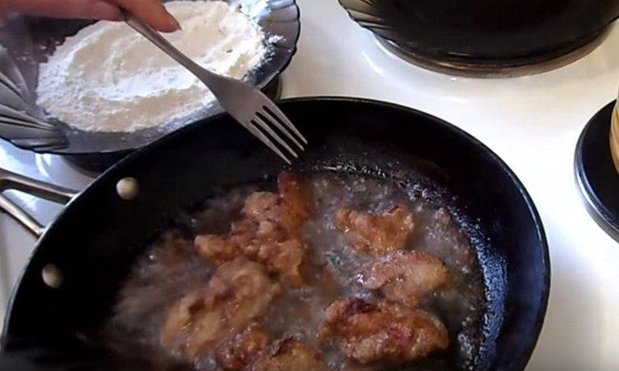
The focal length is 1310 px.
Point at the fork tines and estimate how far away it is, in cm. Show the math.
Pixel: (275, 131)
Edge pixels: (257, 111), (297, 156)
Apparent size = sqrt((297 - 257)^2 + (156 - 111)^2) = 60 px
Real size ≈ 3.6 cm
Distance = focal length * real size / apparent size = 1310 * 3.6 / 60 = 78.6 cm
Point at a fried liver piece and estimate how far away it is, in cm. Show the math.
Pixel: (383, 331)
Edge pixels: (323, 325), (447, 340)
Apparent size = sqrt((447 - 323)^2 + (340 - 325)^2) = 125 px
Real size ≈ 6.6 cm
Distance = focal length * real size / apparent size = 1310 * 6.6 / 125 = 69.2 cm
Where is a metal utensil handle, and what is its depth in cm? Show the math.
Pixel: (172, 51)
Edge pixels: (122, 12), (218, 85)
Apparent size = sqrt((218 - 122)^2 + (85 - 12)^2) = 121 px
Real size ≈ 7.2 cm
Distance = focal length * real size / apparent size = 1310 * 7.2 / 121 = 78.0 cm
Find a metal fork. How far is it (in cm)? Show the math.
Pixel: (235, 98)
Edge pixels: (123, 11), (301, 149)
Apparent size = sqrt((301 - 123)^2 + (149 - 11)^2) = 225 px
Real size ≈ 13.4 cm
Distance = focal length * real size / apparent size = 1310 * 13.4 / 225 = 78.0 cm
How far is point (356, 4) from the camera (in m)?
0.85
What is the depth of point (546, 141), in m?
0.80
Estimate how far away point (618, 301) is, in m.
0.72
